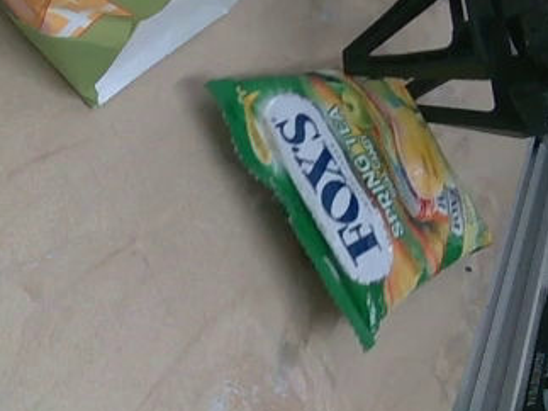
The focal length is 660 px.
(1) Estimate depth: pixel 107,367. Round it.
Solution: The depth is 23 centimeters.
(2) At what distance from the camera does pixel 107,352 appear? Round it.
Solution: 23 centimeters or so.
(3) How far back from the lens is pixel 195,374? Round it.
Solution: Its depth is about 25 centimeters.
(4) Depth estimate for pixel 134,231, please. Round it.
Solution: It's 26 centimeters away.
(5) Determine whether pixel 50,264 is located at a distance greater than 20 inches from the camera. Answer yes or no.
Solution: No
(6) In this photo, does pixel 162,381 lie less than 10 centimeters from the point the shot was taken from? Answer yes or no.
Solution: No
